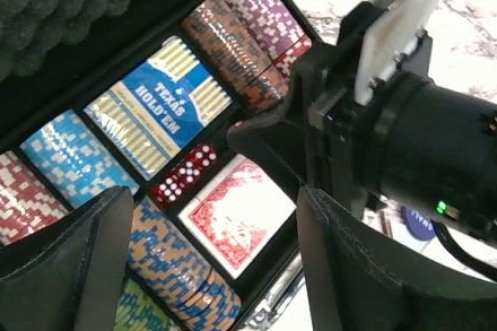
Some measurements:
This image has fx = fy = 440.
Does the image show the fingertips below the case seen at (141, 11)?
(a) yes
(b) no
a
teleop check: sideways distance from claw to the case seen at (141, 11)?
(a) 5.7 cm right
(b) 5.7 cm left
b
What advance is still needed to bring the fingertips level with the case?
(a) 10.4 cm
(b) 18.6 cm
b
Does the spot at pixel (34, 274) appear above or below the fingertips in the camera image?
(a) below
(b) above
a
